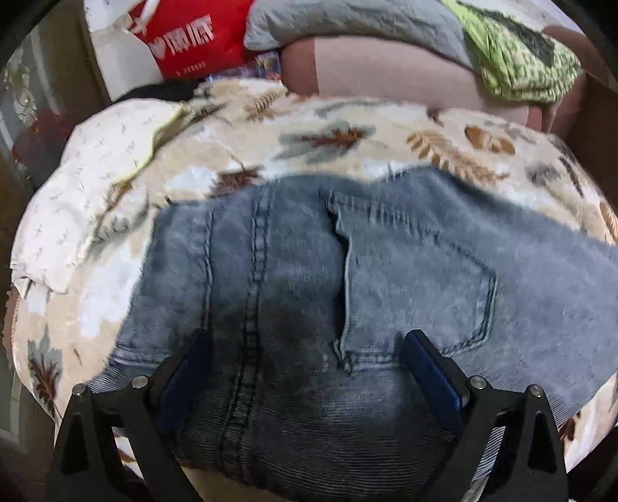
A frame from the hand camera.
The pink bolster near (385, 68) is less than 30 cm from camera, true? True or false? false
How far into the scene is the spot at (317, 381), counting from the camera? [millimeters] Its depth is about 94 mm.
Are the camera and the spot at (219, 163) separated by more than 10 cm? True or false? true
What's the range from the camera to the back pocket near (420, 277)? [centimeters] Somewhere near 14.1 cm.
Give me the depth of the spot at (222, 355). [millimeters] The depth is 106 mm.
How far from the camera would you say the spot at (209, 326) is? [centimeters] Maybe 11.7 cm.
